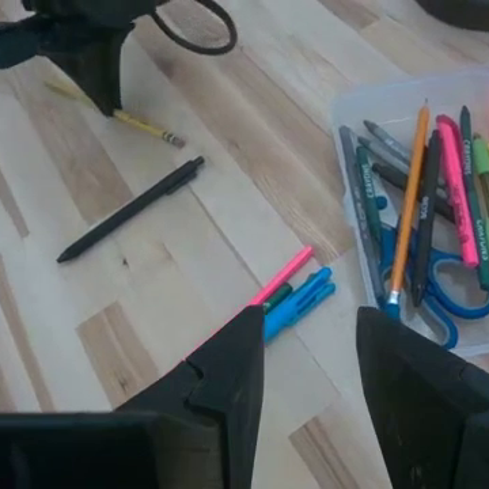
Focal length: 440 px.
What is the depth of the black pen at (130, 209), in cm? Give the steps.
Physical size ≈ 14.4 cm
Edges: (57, 259), (204, 160)
Apparent size = √((204 - 57)² + (259 - 160)²) = 177 px
Depth = focal length × physical size / apparent size = 440 × 14.4 / 177 = 35.8 cm
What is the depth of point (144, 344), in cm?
31.9
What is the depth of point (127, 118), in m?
0.41
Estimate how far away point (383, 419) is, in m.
0.09
